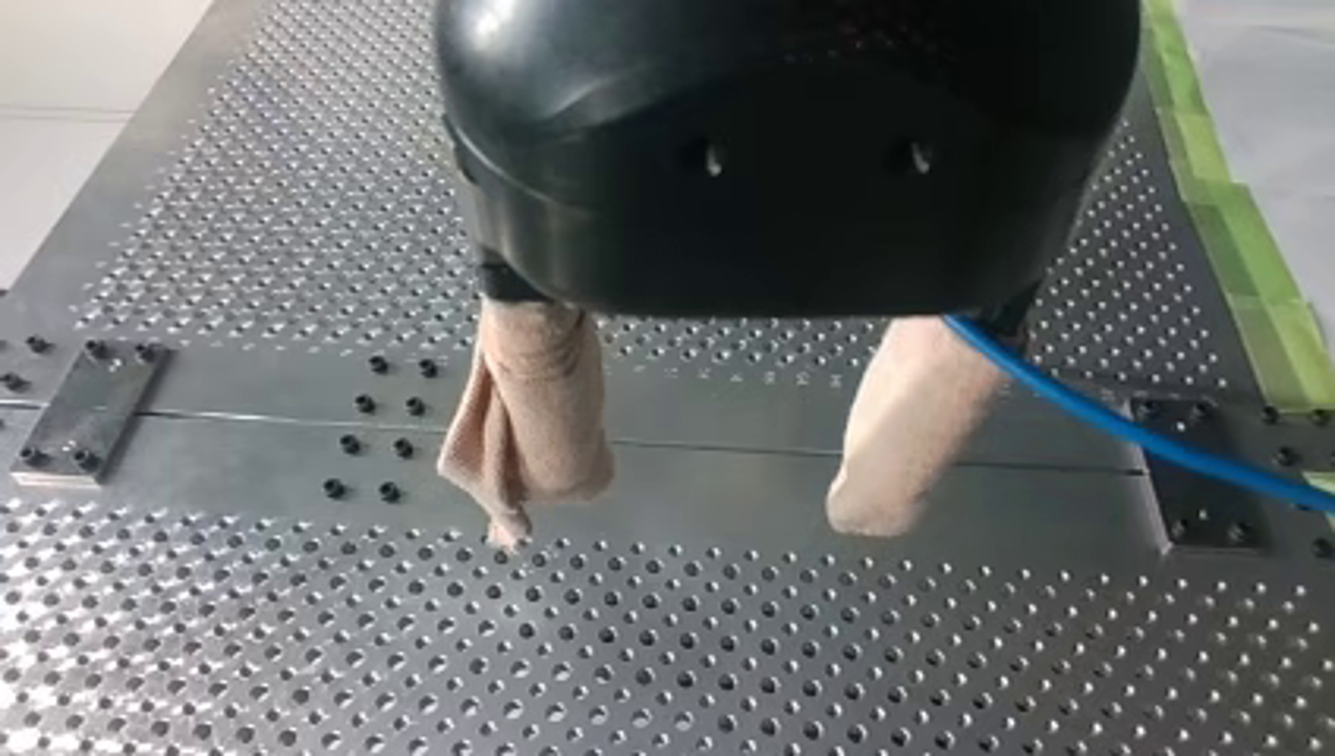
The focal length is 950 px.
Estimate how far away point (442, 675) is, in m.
0.459
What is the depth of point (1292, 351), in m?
0.594
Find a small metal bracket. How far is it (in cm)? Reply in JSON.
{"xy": [67, 452], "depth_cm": 53.3}
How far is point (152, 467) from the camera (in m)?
0.534
